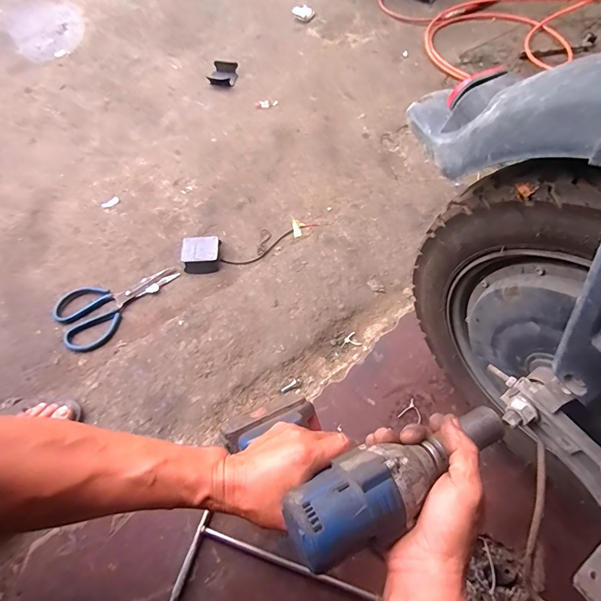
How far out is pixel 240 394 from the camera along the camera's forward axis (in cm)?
61.2

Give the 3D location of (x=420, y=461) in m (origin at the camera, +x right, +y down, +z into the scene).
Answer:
(0.096, 0.128, 0.310)

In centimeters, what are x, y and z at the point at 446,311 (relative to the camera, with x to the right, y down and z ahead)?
(18.1, 1.4, 48.0)

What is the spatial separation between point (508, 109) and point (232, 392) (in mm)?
506

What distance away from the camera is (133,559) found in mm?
507

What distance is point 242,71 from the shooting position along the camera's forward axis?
103.8 centimetres

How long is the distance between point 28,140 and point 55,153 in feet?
0.375

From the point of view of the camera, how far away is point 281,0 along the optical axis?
1.301m

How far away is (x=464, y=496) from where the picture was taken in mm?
283

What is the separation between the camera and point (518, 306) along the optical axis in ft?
1.210

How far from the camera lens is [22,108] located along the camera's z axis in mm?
1055

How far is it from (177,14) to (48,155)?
0.717 meters

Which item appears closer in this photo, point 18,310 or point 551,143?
point 551,143

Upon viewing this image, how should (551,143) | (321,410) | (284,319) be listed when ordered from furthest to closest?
1. (284,319)
2. (321,410)
3. (551,143)

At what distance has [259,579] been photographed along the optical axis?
49.5 centimetres

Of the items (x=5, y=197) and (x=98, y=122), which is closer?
(x=5, y=197)

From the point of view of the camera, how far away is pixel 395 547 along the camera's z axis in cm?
29.6

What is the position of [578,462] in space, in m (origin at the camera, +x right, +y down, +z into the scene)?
(0.248, 0.145, 0.348)

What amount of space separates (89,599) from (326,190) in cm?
77.0

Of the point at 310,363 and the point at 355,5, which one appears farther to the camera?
the point at 355,5

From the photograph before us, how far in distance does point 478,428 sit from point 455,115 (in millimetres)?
271

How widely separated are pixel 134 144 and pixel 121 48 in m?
0.449

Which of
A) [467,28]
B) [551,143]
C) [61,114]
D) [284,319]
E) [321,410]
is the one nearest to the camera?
[551,143]
